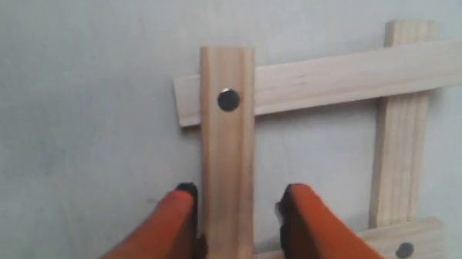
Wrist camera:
shift to point the jaws at the slat near (x=227, y=66): Left: 1cm / up: 4cm
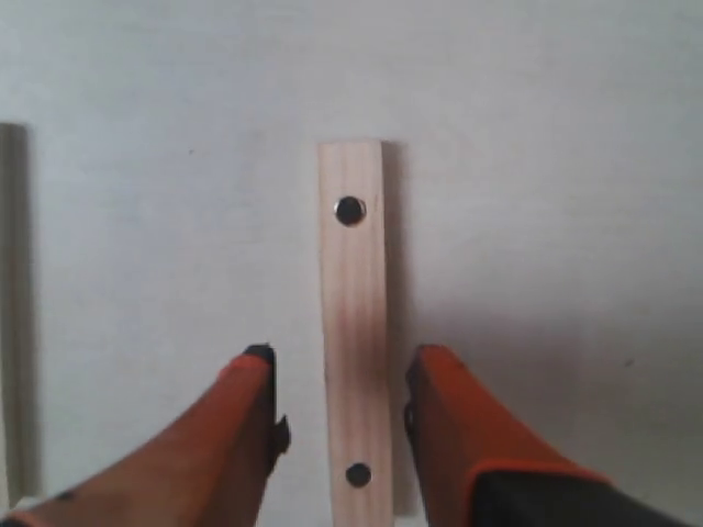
shift to point the jaws at the slat near (x=353, y=251): Right: 0cm / up: 2cm
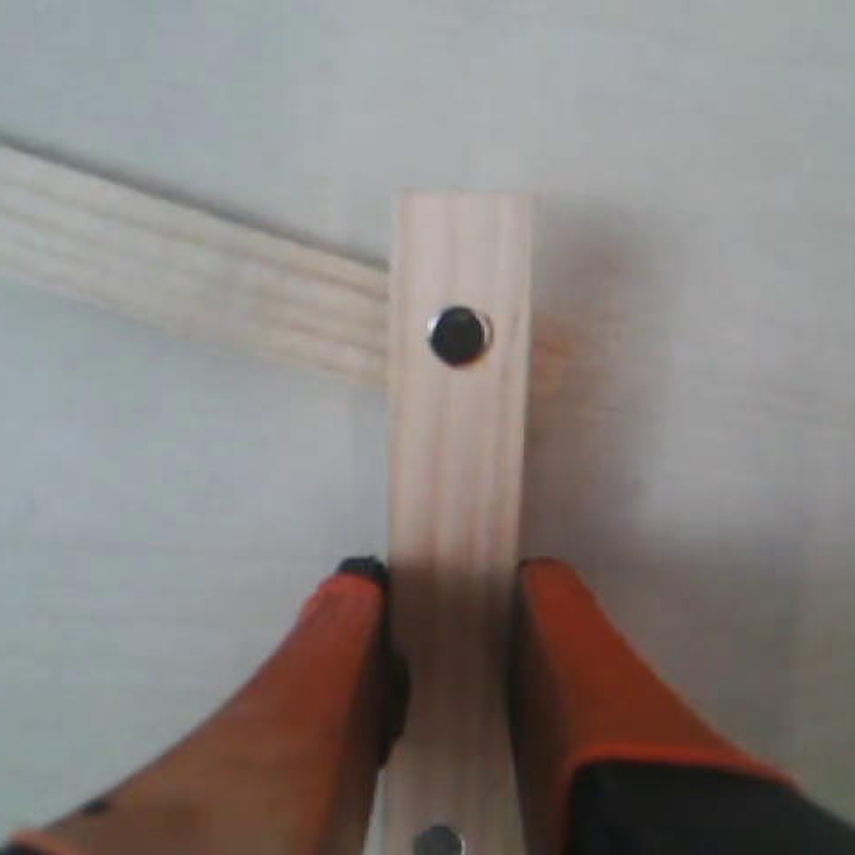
shift to point the jaws at the slat near (x=464, y=248): Right: 0cm / up: 5cm
